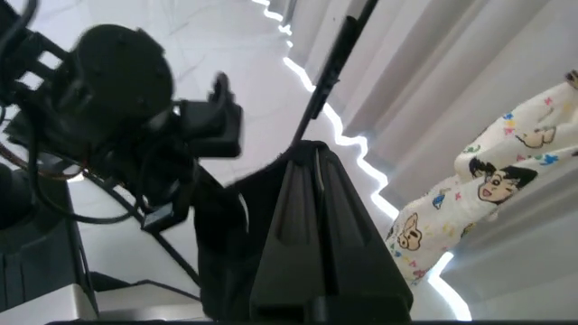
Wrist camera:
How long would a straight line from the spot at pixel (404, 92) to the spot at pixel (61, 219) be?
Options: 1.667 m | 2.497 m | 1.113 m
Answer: 1.113 m
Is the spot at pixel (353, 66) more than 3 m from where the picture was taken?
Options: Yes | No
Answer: No
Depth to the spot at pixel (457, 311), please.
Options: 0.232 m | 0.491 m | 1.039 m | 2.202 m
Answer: 1.039 m
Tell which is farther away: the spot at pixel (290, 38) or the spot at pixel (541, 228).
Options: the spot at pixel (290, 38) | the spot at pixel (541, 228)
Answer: the spot at pixel (290, 38)
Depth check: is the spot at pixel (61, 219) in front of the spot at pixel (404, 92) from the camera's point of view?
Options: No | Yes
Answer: Yes
